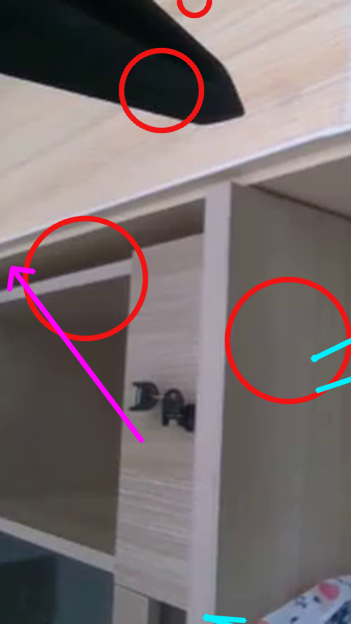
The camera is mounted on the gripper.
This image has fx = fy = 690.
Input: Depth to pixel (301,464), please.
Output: 0.503 m from the camera.
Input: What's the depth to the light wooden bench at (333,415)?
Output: About 0.526 m.
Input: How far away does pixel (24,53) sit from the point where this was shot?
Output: It's about 0.100 m away.
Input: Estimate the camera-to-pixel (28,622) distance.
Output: 1.039 m from the camera.
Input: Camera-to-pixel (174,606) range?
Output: Close to 0.495 m.
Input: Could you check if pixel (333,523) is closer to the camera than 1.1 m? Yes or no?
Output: yes
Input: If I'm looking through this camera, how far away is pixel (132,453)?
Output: The depth is 0.553 m.
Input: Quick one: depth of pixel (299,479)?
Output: Approximately 0.502 m.
